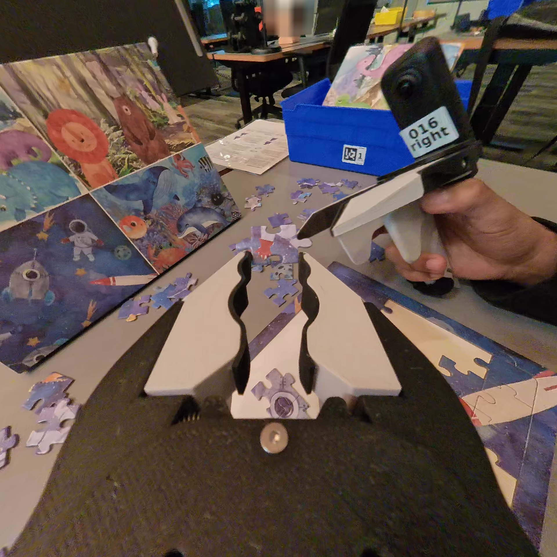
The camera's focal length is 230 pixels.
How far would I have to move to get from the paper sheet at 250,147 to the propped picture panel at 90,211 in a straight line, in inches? 16.3 in.
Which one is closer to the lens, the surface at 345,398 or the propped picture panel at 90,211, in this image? The surface at 345,398.
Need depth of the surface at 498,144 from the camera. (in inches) 78.3 in.
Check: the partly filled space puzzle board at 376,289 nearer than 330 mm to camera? Yes.
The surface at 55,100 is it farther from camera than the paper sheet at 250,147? No.
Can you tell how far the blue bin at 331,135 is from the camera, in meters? 0.411 m.
